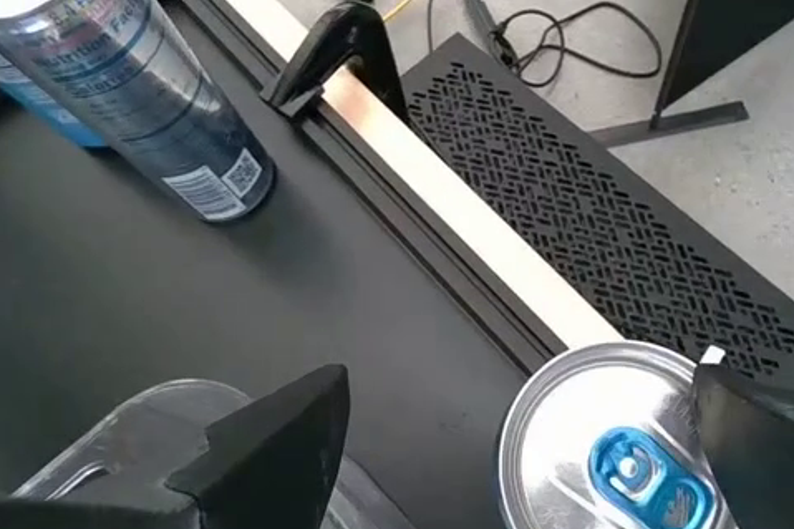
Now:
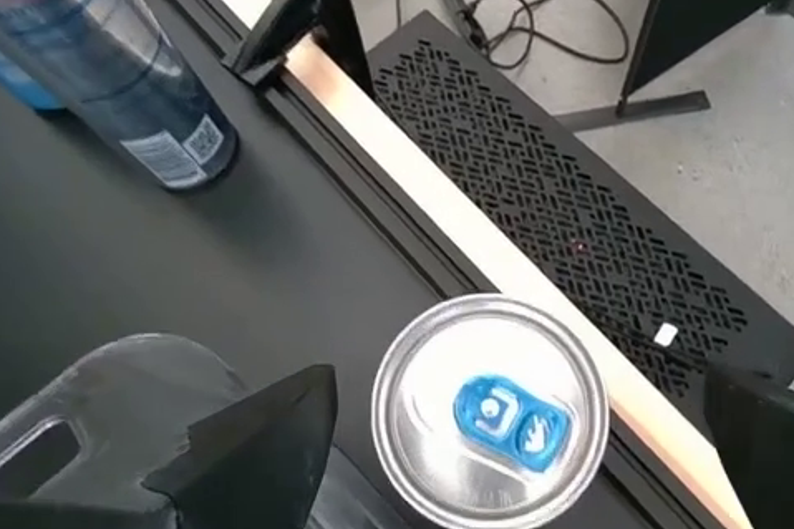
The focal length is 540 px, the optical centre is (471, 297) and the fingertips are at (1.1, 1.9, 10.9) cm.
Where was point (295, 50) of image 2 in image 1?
[331, 80]
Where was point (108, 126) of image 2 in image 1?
[150, 164]
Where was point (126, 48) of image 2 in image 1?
[168, 87]
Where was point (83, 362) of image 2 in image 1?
[122, 409]
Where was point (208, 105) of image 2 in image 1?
[246, 138]
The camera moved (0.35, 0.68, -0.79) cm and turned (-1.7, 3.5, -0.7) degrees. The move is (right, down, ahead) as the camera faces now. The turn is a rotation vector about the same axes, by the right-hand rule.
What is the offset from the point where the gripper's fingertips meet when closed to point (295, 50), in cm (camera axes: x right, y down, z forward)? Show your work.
Same point in image 1: (331, 80)
Lens distortion: small
Without the rotation = (331, 80) rotated by (1.7, -3.5, 0.7) degrees = (296, 55)
Disparity in y = 55 − 50 = 5 px, too small to triangulate
Depth ≈ 29.5 cm
Right of the camera = (x − centre x) × depth ÷ focal length = (295 − 471) × 29.5 ÷ 540 = -9.6 cm
Down from the camera = (y − centre y) × depth ÷ focal length = (50 − 297) × 29.5 ÷ 540 = -13.5 cm
Offset = (right, down, depth) − fingertips = (-9.6, -13.5, 29.5) − (1.1, 1.9, 10.9) = (-10.7, -15.4, 18.6) cm
Is that point where the fingertips would close? no
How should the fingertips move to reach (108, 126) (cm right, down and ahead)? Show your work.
Same point in image 1: (150, 164)
Lens distortion: small
Without the rotation = (150, 164) rotated by (1.7, -3.5, 0.7) degrees = (103, 137)
Disparity in y = 137 − 126 = 11 px
Pixels from centre = 137 − 297 = -160 px
Depth = (focal length × move down − pixels from centre × move ahead) ÷ disparity = (540 × 0.68 − (-160) × (-0.79)) ÷ 11 = (367.2 − 126.4) ÷ 11 = 240.8 ÷ 11 = 21.9 cm
Right of the camera ≈ -14.9 cm
Down from the camera ≈ -7.0 cm
Offset = (right, down, depth) − fingertips = (-14.9, -7.0, 21.9) − (1.1, 1.9, 10.9) = (-16.0, -8.9, 11.0) cm
Is that point where the fingertips would close? no
